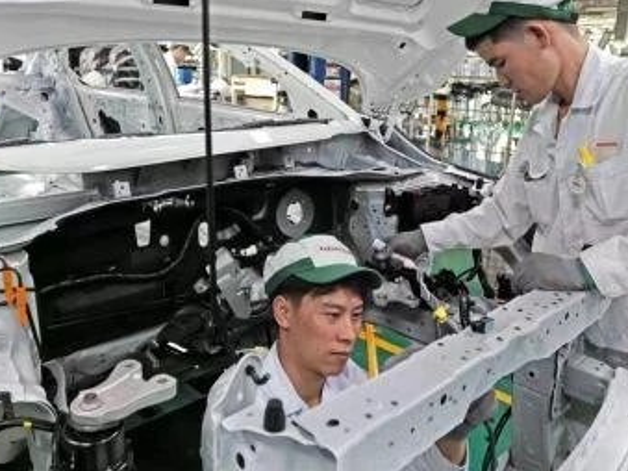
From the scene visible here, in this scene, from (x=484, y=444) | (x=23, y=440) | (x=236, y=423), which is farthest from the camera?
(x=484, y=444)

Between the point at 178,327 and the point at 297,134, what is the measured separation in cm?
99

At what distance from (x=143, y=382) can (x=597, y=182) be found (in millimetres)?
1304

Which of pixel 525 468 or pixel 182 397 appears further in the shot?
pixel 182 397

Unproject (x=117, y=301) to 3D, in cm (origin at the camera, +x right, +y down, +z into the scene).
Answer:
(-69, 23, 218)

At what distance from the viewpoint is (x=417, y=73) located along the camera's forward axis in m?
2.91

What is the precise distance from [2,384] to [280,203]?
55.8 inches

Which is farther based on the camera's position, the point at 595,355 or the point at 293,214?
the point at 293,214

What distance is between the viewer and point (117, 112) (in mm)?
4404

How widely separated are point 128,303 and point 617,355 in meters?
1.56

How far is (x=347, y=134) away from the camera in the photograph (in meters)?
2.99

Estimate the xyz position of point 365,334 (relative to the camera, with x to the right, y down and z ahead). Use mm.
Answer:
(226, 444, 2890)

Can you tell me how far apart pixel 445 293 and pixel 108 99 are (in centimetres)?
312

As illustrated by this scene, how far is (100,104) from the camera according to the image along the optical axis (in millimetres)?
4526

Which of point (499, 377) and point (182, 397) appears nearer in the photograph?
point (499, 377)

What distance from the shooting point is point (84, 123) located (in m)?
4.48

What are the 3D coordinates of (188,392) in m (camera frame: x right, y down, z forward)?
(-0.44, 0.55, 2.21)

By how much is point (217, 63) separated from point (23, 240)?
32.3 ft

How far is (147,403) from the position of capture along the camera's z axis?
56.5 inches

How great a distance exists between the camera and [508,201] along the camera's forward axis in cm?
213

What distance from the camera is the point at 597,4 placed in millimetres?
12293

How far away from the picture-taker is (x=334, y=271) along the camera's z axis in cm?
140

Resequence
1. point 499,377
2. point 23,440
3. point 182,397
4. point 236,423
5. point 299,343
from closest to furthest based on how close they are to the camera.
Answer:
1. point 236,423
2. point 499,377
3. point 299,343
4. point 23,440
5. point 182,397
